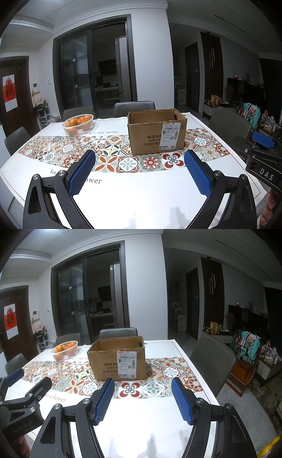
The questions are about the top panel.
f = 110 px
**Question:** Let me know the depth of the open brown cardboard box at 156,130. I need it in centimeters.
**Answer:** The distance from the camera to the open brown cardboard box at 156,130 is 40 centimeters.

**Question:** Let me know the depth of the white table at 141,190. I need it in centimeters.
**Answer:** The distance from the camera to the white table at 141,190 is 29 centimeters.

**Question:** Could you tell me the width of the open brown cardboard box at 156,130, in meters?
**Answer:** The estimated width of the open brown cardboard box at 156,130 is 0.23 meters.

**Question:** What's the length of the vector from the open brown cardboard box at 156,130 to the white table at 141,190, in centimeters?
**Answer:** distance from the open brown cardboard box at 156,130 to the white table at 141,190 is roughly 22 centimeters

